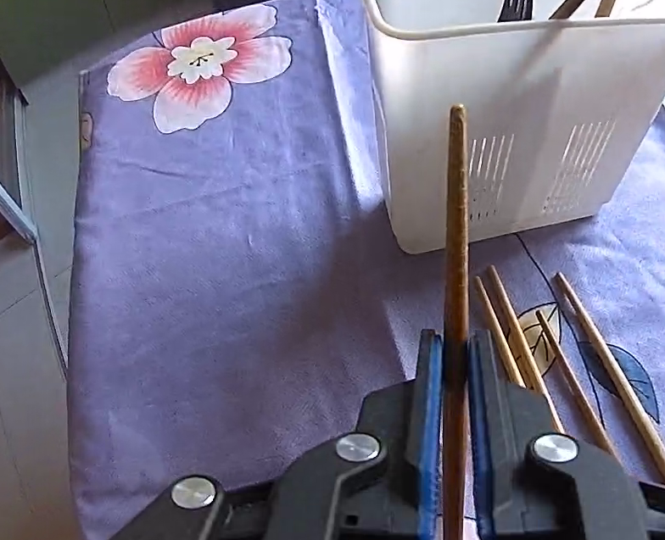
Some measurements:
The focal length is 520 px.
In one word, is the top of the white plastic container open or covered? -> Open
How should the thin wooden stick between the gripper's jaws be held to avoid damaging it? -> Gently but securely, without bending it.
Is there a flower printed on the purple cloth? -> Yes, there is a flower printed on the purple cloth.
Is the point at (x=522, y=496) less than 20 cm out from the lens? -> yes
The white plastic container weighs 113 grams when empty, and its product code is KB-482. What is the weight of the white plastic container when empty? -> The white plastic container weighs 113 grams when empty.
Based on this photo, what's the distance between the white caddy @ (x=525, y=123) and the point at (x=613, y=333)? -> roughly 13.5 cm
